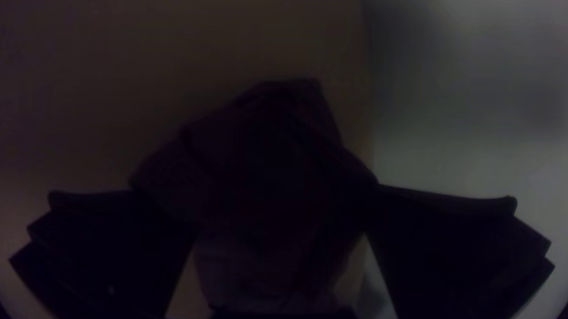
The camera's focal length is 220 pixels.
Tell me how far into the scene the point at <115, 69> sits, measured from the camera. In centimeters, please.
8.7 centimeters
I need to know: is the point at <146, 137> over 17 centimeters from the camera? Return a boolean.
false
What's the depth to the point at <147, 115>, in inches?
4.2 inches
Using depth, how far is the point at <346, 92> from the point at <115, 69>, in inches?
10.9 inches
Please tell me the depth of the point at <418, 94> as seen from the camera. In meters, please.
0.407 meters
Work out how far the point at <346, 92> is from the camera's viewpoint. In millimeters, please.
293 millimeters
